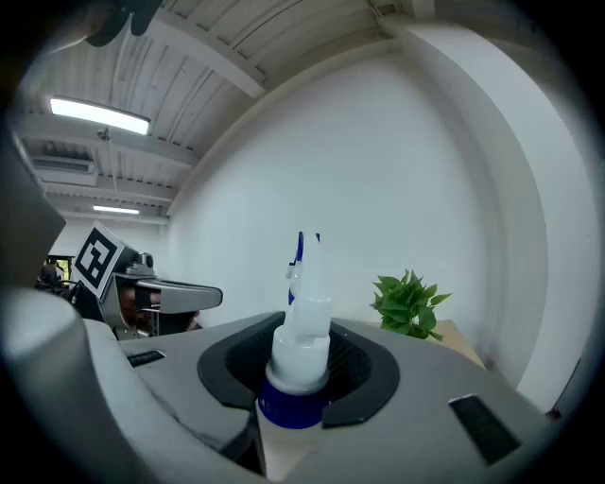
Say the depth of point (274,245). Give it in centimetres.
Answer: 118.4 cm
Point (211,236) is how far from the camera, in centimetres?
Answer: 184.6 cm
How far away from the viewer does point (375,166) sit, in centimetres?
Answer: 79.8 cm
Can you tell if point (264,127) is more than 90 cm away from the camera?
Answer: yes
